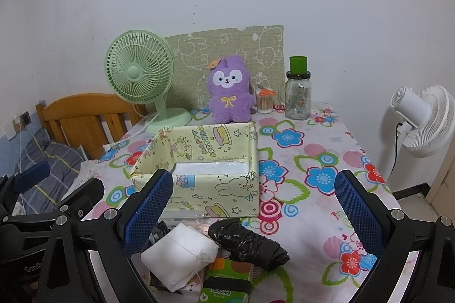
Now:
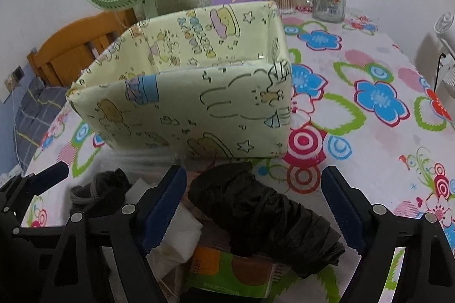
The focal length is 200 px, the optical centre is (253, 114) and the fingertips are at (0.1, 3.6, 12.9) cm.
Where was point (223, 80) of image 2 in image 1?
[226, 180]
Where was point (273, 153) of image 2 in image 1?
[251, 214]
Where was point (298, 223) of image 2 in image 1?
[263, 244]
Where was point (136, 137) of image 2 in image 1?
[174, 204]
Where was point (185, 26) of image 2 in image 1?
[196, 136]
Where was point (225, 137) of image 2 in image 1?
[226, 205]
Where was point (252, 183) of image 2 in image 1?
[240, 227]
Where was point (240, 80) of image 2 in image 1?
[234, 180]
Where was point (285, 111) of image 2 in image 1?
[255, 193]
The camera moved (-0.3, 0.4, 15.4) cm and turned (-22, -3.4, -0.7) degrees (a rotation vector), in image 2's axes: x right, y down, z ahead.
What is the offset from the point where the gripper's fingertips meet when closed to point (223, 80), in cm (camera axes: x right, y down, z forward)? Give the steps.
Same point in image 1: (226, 180)
Lens distortion: too large to triangulate
Estimated depth ≈ 11.2 cm
Right of the camera = (x − centre x) × depth ÷ focal length = (223 − 253) × 11.2 ÷ 200 = -1.7 cm
Down from the camera = (y − centre y) × depth ÷ focal length = (80 − 114) × 11.2 ÷ 200 = -1.9 cm
Offset = (right, down, depth) − fingertips = (-1.7, -1.9, 11.2) − (0.1, 3.6, 12.9) = (-1.8, -5.5, -1.7) cm
Between the fingers? no
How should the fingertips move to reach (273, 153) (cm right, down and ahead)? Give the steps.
Same point in image 1: (251, 214)
Lens distortion: too large to triangulate
Estimated depth ≈ 16.6 cm
Right of the camera = (x − centre x) × depth ÷ focal length = (273 − 253) × 16.6 ÷ 200 = 1.7 cm
Down from the camera = (y − centre y) × depth ÷ focal length = (153 − 114) × 16.6 ÷ 200 = 3.2 cm
Offset = (right, down, depth) − fingertips = (1.7, 3.2, 16.6) − (0.1, 3.6, 12.9) = (1.6, -0.4, 3.7) cm
Between the fingers? no
